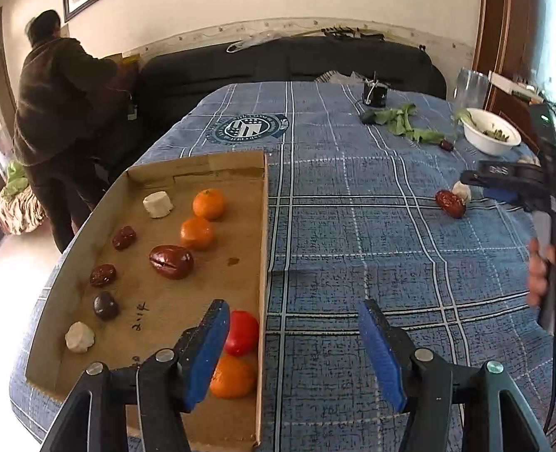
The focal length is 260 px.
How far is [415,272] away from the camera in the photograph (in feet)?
0.700

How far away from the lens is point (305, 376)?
16.1 centimetres

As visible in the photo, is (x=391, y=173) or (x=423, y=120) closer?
(x=391, y=173)

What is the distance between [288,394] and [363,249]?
5.98 inches

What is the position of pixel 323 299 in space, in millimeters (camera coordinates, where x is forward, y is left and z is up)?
(207, -38, -62)

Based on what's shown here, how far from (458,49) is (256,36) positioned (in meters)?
1.255

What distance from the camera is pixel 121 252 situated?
0.244 m

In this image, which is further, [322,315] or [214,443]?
[322,315]

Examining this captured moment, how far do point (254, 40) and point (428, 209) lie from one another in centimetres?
137.3

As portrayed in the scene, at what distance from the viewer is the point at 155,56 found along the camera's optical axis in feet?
4.512

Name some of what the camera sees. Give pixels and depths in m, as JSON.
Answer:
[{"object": "cardboard tray", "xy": [251, 224], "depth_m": 0.266}, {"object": "bowl", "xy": [487, 141], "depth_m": 0.350}, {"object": "tablecloth", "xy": [359, 249], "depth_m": 0.242}]

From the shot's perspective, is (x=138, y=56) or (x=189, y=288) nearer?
(x=189, y=288)

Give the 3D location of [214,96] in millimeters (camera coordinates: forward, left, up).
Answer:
(604, 171, 343)

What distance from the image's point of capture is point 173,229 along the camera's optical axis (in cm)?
26.6

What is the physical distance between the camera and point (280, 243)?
25.1 cm

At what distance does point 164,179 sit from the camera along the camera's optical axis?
1.062 feet

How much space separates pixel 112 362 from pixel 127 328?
0.034 metres

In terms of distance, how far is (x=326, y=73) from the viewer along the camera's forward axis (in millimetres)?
1074
